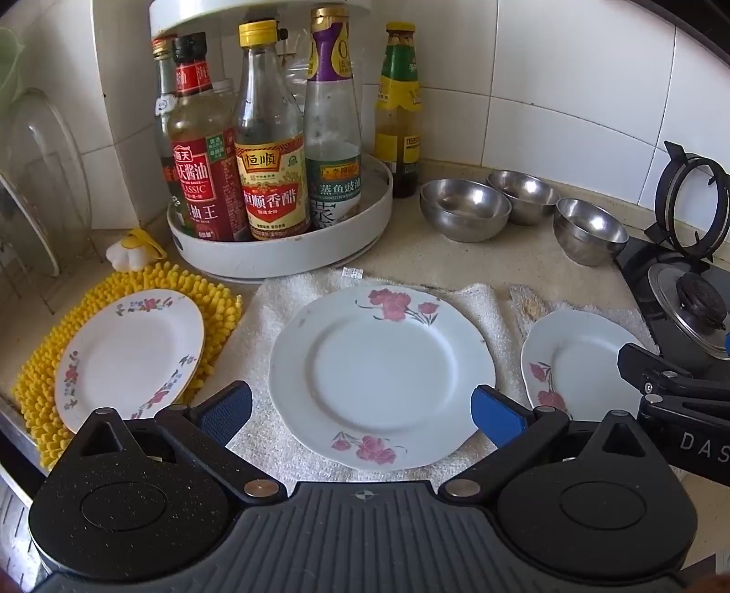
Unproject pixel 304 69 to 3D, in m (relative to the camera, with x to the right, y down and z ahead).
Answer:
(-0.067, -0.271, 0.313)

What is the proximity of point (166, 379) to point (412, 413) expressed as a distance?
0.196 meters

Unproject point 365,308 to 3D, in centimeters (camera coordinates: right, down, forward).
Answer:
(0.2, 0.0, 30.8)

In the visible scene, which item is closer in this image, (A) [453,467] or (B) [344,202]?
(A) [453,467]

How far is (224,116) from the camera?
0.809 feet

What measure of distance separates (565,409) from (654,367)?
126 mm

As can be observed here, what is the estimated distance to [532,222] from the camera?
42.7 cm

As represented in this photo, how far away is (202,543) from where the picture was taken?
0.042 m

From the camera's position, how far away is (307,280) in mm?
343

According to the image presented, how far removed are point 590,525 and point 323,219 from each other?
346 millimetres

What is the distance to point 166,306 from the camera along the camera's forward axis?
0.297 metres

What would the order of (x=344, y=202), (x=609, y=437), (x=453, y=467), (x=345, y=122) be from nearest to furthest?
(x=609, y=437)
(x=453, y=467)
(x=345, y=122)
(x=344, y=202)

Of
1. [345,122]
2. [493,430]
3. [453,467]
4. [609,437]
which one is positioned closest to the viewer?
[609,437]

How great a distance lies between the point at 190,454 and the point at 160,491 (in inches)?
0.70

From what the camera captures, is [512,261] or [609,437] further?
[512,261]

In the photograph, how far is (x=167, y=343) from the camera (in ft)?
0.887

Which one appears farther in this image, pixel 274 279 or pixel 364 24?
pixel 364 24

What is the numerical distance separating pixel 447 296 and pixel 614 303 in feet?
0.739

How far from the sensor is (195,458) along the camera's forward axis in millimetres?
68

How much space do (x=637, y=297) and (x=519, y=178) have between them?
0.825 ft

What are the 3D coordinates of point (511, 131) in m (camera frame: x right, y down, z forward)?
(0.236, -0.284, 0.457)

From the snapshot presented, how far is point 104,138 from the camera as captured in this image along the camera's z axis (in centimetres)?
28.7

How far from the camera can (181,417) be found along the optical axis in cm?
8.6
